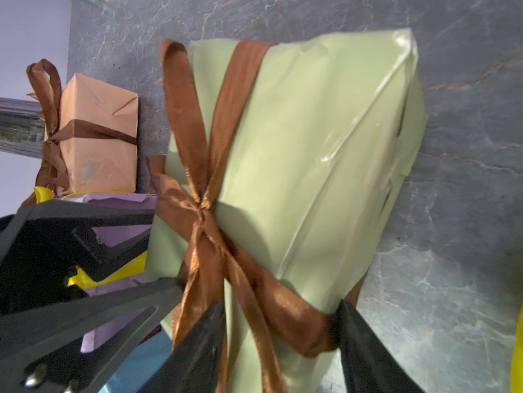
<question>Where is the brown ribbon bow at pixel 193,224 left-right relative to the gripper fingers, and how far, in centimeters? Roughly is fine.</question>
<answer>left: 4</answer>
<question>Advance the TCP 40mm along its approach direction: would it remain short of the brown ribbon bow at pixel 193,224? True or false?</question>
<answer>false</answer>
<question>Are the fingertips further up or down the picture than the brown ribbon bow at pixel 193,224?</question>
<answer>down</answer>
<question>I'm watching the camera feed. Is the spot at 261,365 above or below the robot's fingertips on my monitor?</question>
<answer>below</answer>
